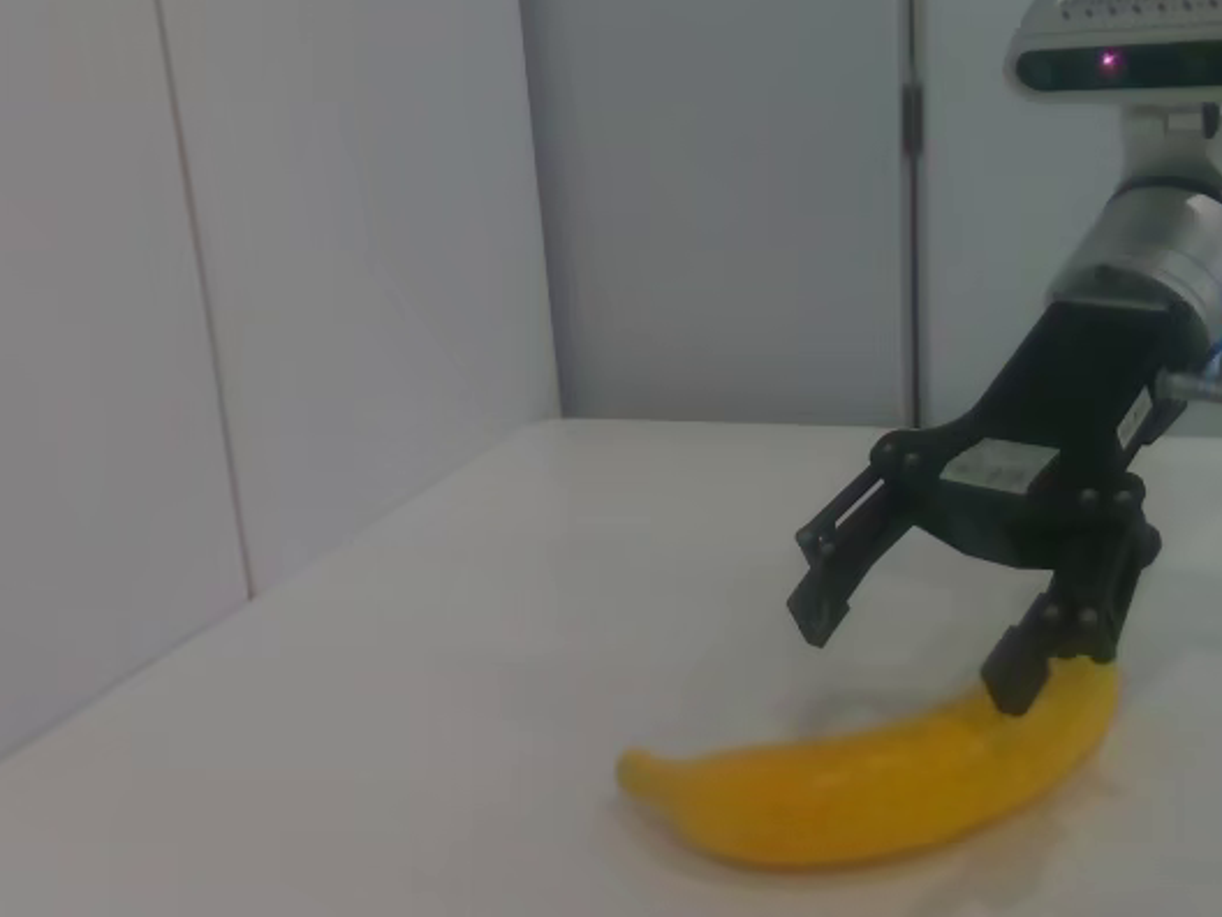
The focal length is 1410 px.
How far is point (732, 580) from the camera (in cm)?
65.7
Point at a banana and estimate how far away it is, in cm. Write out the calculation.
Position in the image: (901, 788)
Endpoints: (667, 823), (1104, 730)
Apparent size = √((1104 − 667)² + (823 − 730)²) = 447 px
Physical size ≈ 14.8 cm
Distance = focal length × physical size / apparent size = 1410 × 14.8 / 447 = 46.7 cm
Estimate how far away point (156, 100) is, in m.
0.627
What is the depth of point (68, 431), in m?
0.587
